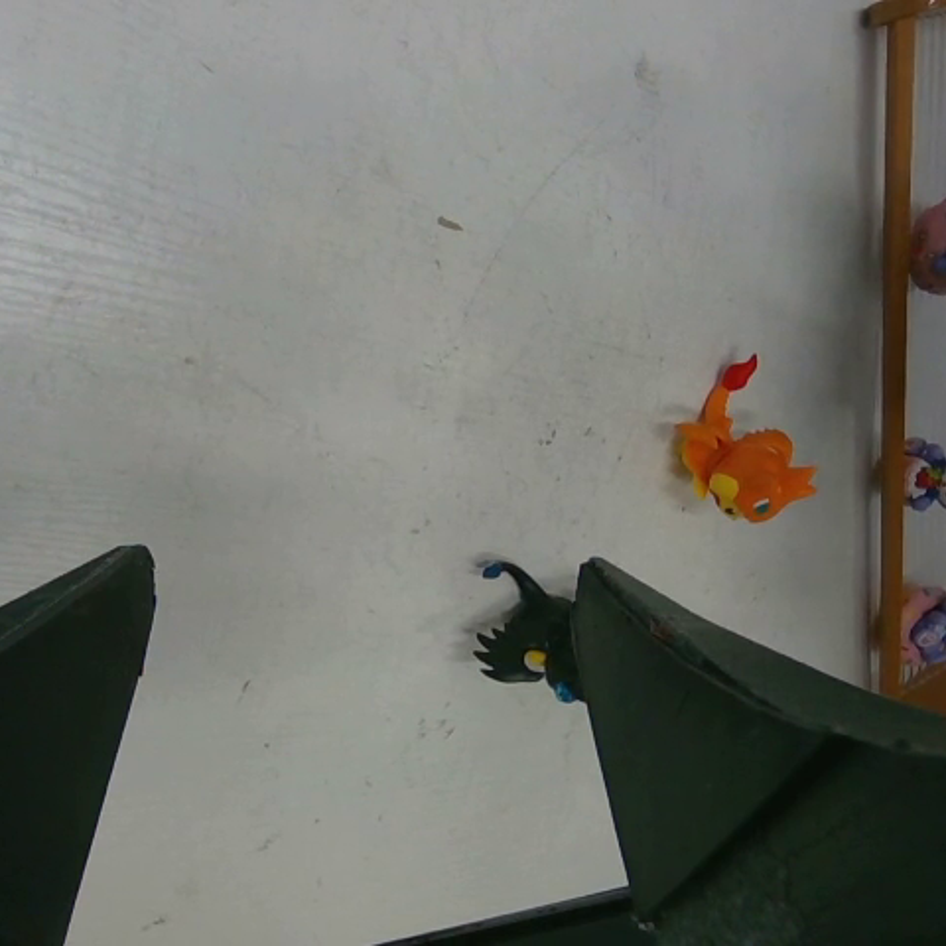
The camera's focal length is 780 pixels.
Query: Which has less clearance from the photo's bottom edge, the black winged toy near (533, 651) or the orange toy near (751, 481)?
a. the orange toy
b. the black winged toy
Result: b
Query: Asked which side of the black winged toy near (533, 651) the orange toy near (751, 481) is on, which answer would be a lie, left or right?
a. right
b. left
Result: b
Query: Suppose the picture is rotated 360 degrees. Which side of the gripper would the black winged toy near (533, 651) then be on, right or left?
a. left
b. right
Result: b
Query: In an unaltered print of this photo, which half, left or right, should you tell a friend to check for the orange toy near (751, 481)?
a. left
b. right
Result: b
